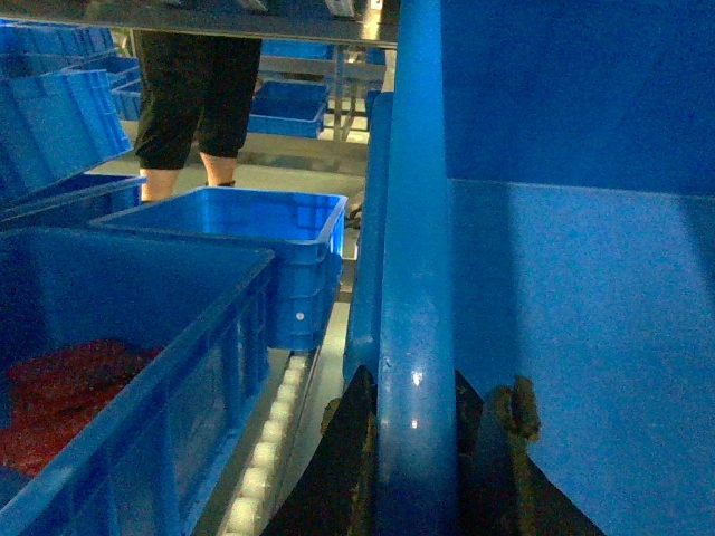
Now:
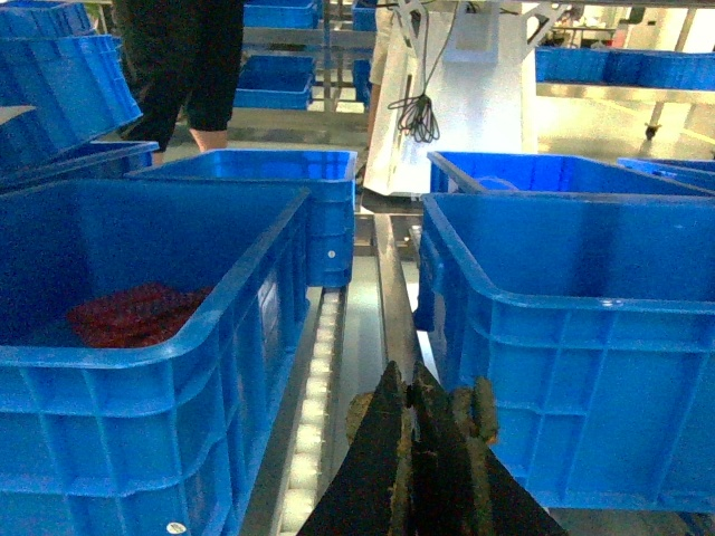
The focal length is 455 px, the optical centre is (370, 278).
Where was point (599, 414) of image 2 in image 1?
out of view
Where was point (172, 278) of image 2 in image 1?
[128, 334]
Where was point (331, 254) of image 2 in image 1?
[299, 316]
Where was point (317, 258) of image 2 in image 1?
[284, 320]
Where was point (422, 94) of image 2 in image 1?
hidden
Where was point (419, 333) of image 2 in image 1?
hidden
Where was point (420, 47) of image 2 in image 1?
hidden
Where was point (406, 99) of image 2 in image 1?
hidden
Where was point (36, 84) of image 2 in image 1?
[13, 122]
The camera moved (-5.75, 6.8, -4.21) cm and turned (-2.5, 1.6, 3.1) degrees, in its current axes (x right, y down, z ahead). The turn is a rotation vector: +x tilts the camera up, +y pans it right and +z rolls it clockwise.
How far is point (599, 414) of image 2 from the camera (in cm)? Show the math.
Match in image 1: out of view, so can't triangulate
Depth by eye ≈ 29.2 cm
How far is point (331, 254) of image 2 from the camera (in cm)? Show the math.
Match in image 1: (299, 316)
Lens distortion: small
With the camera's turn undone = (299, 316) rotated by (2.5, -1.6, -3.1) degrees = (288, 300)
Disparity in y = 300 − 254 = 46 px
Pixels from centre = 300 − 278 = 22 px
Depth = (focal length × move down − pixels from centre × move ahead) ÷ disparity = (455 × 6.8 − 22 × (-4.21)) ÷ 46 = (3094 − (-92.62)) ÷ 46 = 3186.62 ÷ 46 = 69.3 cm
